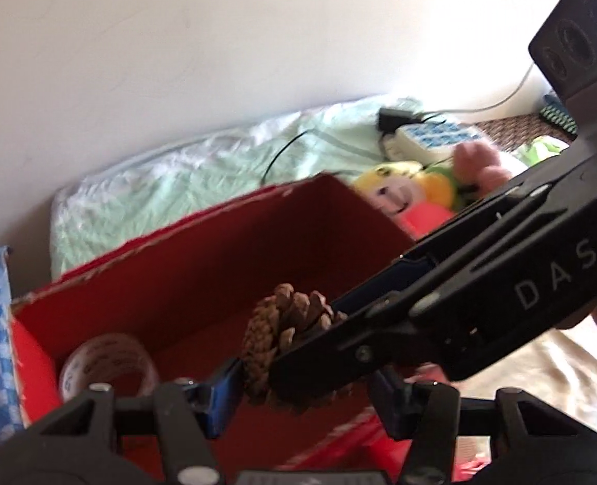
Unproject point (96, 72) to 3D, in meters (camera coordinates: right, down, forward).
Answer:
(-0.315, -0.269, 0.499)

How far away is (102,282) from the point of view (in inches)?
10.41

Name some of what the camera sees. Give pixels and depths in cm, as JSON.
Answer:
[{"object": "pine cone", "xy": [287, 336], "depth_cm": 13.8}, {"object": "red carton", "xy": [385, 455], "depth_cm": 20.8}, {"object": "box", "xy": [209, 268], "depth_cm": 32.5}]

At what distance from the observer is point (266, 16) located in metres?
0.582

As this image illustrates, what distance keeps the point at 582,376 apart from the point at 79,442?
1.487 feet

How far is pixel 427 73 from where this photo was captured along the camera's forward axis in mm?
837

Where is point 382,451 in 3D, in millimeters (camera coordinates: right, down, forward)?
(52, 129, 210)

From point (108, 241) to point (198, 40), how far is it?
1.148 feet

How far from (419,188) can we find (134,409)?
1.275ft

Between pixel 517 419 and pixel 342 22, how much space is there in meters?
0.748

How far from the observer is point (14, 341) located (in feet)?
0.686

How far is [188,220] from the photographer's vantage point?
293 millimetres

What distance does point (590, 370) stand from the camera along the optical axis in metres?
0.324

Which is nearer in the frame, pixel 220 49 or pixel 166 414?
pixel 166 414

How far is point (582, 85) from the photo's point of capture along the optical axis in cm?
10.7

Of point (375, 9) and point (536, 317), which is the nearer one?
point (536, 317)

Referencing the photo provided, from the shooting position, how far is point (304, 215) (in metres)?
0.352

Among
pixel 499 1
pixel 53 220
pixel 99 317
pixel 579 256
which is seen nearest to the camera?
pixel 579 256
